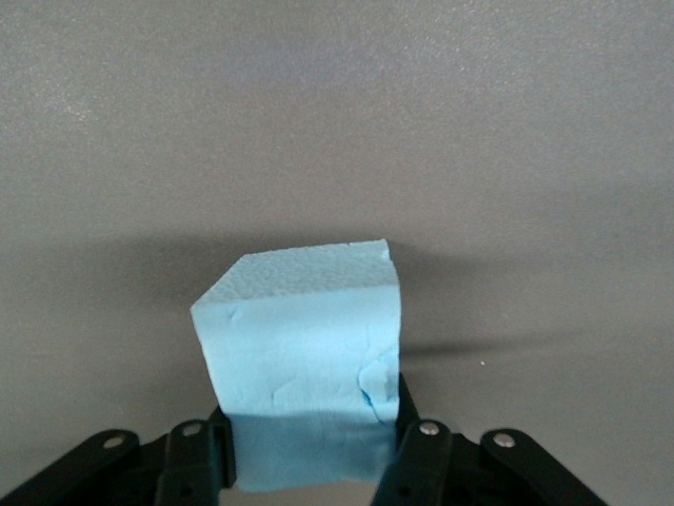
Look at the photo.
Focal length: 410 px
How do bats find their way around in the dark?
Many bats make high-pitched sounds and listen for the echoes.
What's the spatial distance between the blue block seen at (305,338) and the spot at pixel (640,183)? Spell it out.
fourteen centimetres
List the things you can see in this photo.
Light blue block, black gripper fingers, grey surface
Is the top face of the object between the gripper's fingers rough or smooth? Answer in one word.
Rough
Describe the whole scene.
A black gripper at the bottom of the view holds a light blue block between its two fingers. Behind it is a plain grey surface with some soft shadows.
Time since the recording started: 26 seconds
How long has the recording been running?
26 seconds
